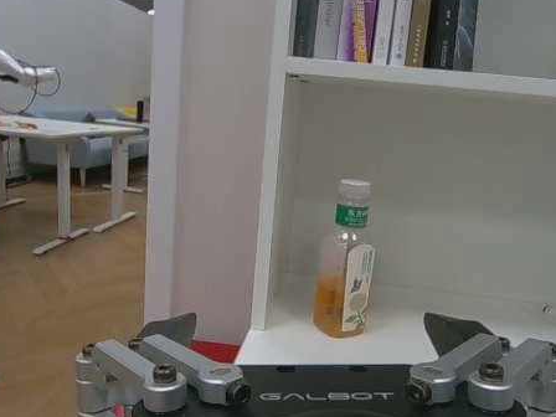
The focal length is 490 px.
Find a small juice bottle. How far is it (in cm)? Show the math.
Position in the image: (346, 252)
Opposite edges: (338, 337), (356, 180)
Size in the image = √((356 − 338)² + (337 − 180)²) = 158 px
Real size ≈ 20.4 cm
Depth = focal length × real size / size in the image = 490 × 20.4 / 158 = 63.3 cm
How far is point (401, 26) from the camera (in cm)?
58.7
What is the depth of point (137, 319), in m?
2.246
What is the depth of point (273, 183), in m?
0.595
